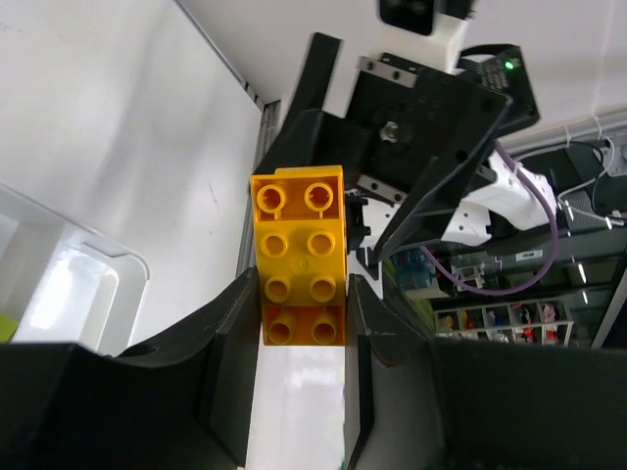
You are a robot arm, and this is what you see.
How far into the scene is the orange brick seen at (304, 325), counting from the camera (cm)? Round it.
roughly 14 cm
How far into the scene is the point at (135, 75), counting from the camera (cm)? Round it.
roughly 43 cm
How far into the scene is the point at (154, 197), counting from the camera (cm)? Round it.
roughly 42 cm
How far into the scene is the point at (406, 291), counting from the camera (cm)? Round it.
roughly 413 cm
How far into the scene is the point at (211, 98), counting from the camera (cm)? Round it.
roughly 55 cm
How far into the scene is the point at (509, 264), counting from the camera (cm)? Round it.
roughly 431 cm
